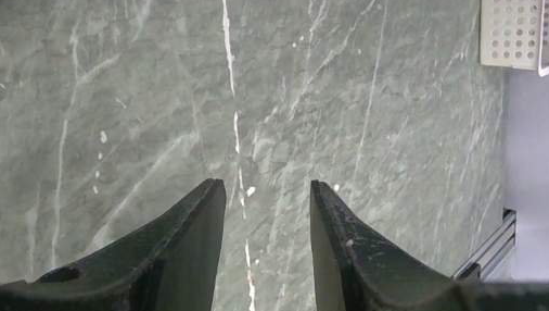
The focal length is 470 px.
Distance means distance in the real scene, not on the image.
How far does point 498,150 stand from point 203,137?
0.615m

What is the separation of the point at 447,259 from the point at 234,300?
0.411 m

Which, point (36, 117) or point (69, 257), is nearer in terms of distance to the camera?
point (36, 117)

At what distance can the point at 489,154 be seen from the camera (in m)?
0.745

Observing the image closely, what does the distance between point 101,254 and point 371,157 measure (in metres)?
0.423

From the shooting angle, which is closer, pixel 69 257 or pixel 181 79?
pixel 69 257

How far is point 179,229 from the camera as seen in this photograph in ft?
0.322

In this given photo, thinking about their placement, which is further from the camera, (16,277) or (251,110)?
(251,110)

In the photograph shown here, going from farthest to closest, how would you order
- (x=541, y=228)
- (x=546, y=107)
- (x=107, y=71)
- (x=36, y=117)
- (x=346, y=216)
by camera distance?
(x=541, y=228), (x=546, y=107), (x=107, y=71), (x=36, y=117), (x=346, y=216)

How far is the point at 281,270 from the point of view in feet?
1.339

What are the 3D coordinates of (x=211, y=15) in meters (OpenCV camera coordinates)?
(-0.043, -0.095, 0.314)

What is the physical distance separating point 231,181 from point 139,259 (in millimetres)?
268

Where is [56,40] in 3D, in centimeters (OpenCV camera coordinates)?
(-11.5, -6.1, 24.6)

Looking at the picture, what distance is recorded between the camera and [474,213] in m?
0.726

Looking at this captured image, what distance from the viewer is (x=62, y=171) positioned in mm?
260

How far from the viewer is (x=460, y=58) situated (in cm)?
61.2

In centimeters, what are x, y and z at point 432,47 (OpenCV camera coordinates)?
(18.9, -13.0, 55.1)

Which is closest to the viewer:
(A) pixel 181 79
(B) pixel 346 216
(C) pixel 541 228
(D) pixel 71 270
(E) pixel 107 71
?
(D) pixel 71 270

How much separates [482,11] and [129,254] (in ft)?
2.193

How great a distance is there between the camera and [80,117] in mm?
262

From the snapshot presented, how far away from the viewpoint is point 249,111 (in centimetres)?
35.3

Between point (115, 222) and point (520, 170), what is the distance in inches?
30.90

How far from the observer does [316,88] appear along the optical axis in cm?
40.6
